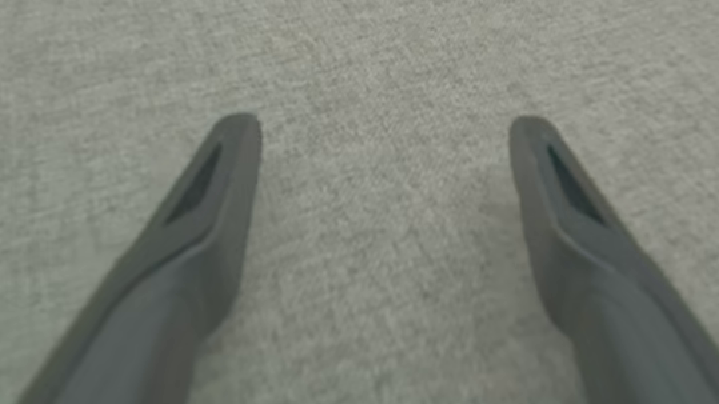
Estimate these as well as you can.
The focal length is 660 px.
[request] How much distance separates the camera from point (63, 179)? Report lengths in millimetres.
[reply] approximately 114 millimetres
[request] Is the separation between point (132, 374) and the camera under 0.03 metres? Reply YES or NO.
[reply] NO
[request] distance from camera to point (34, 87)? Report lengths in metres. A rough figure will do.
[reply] approximately 0.13 metres
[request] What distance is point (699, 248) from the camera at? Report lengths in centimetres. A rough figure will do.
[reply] approximately 10 centimetres
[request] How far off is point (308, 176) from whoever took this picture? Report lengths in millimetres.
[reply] approximately 112 millimetres
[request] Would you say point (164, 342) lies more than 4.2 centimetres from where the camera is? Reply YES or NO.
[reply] YES
